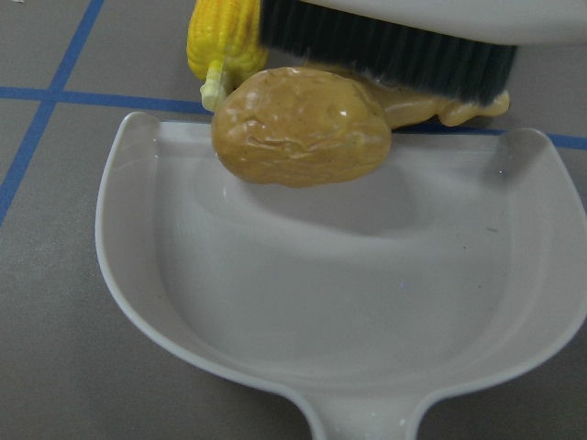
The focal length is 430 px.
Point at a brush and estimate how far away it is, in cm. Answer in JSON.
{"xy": [455, 68], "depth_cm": 18.5}
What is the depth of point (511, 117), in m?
0.284
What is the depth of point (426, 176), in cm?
25.8
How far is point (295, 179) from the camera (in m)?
0.210
